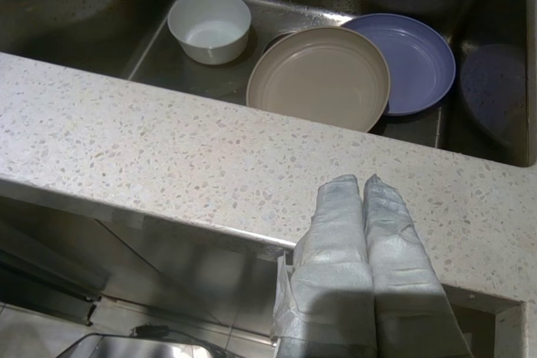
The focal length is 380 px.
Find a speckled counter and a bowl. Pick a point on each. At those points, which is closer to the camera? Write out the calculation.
Speckled counter: pixel (179, 154), depth ≈ 25.4 cm
Bowl: pixel (210, 29), depth ≈ 54.5 cm
Compare the depths: 25.4 < 54.5
Closer to the camera: speckled counter
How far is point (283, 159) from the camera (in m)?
0.256
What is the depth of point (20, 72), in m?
0.276
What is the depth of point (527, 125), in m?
0.287
